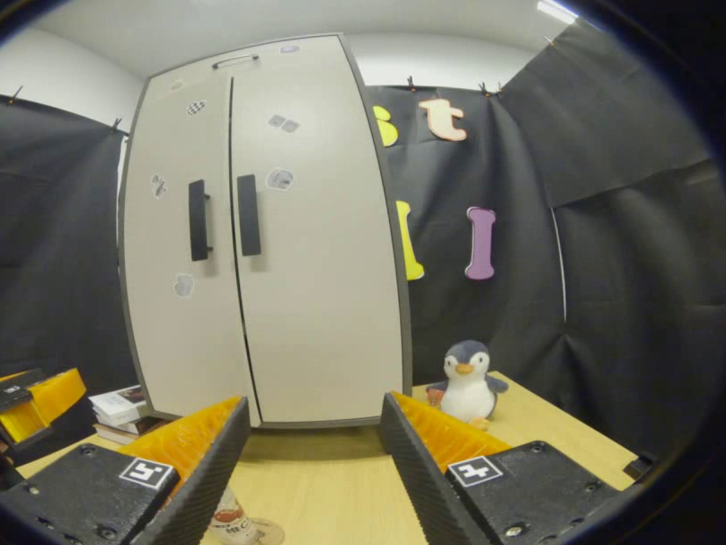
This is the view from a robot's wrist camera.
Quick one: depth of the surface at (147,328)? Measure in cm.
36.7
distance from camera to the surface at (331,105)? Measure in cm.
37.6
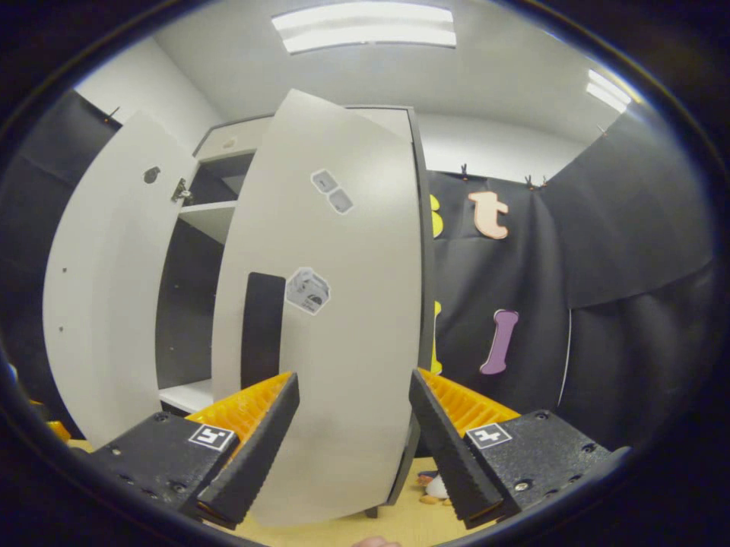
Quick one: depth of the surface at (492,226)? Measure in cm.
78.8
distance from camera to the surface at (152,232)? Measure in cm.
26.2
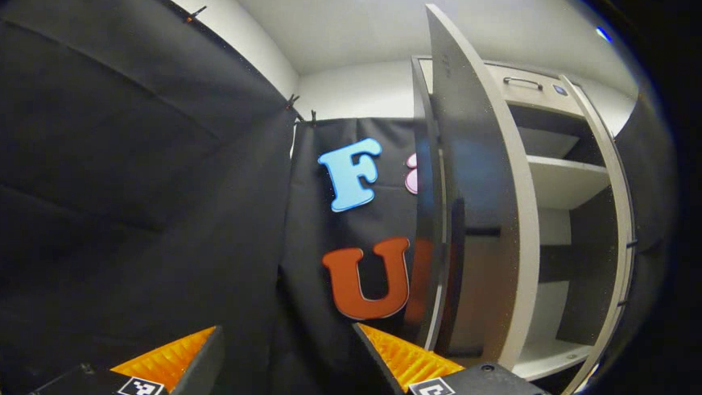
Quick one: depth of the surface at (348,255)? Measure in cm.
82.8
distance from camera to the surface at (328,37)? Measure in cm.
162.0
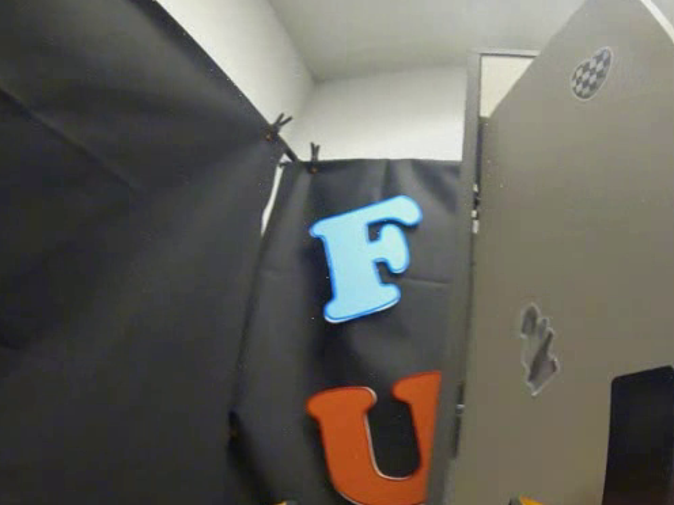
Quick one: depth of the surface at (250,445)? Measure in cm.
76.2
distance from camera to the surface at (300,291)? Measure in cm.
90.5
